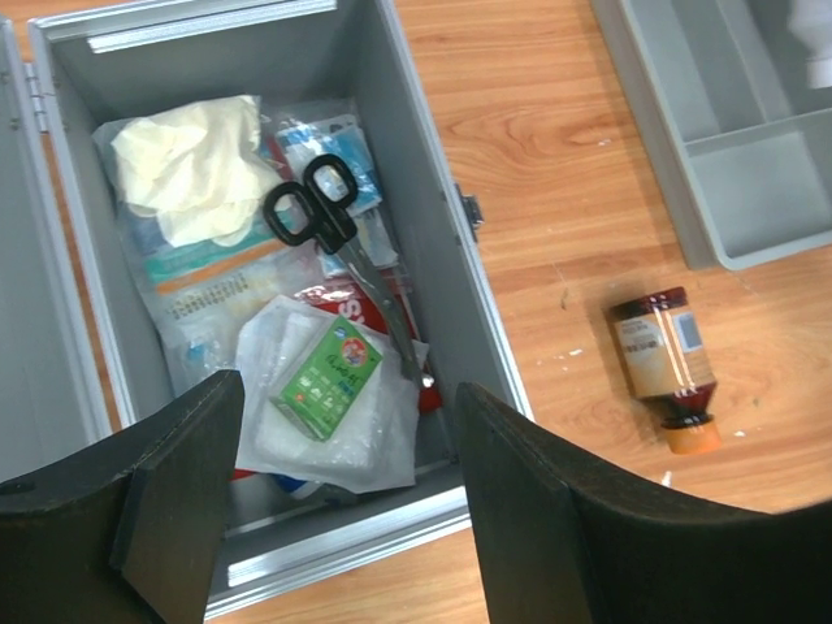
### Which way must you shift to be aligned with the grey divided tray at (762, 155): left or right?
right

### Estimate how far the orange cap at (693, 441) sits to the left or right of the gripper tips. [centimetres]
20.5 centimeters to the right

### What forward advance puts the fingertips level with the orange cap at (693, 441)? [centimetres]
approx. 7.9 centimeters

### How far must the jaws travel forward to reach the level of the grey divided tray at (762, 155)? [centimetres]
approx. 27.7 centimeters

